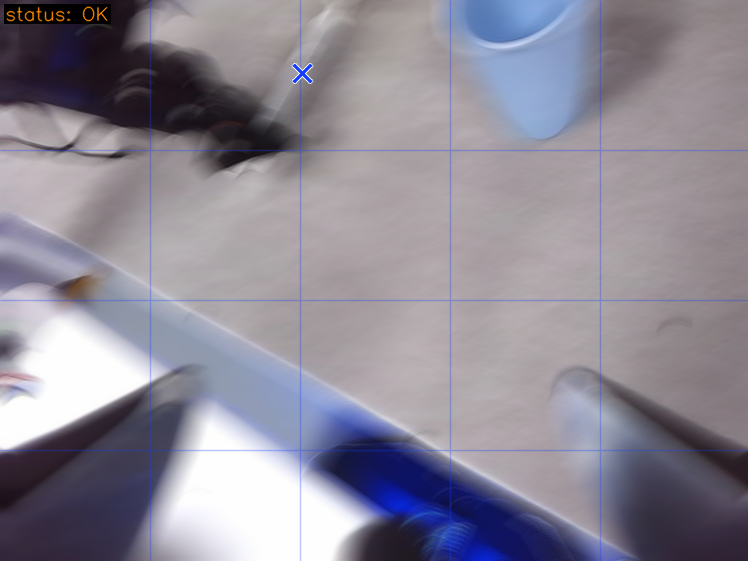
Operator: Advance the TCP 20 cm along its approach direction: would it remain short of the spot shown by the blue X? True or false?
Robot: True
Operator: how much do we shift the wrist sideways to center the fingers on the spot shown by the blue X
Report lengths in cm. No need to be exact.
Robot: Something like 7 cm left.
